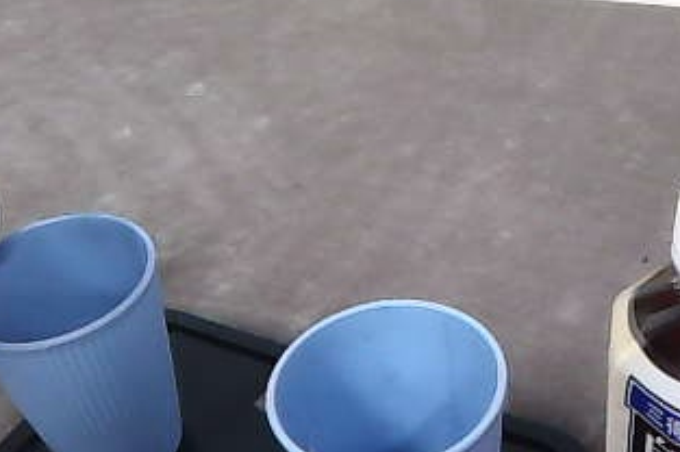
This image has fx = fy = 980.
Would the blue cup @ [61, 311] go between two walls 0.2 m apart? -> yes
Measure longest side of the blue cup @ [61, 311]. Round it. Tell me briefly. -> Looks like 0.12 m.
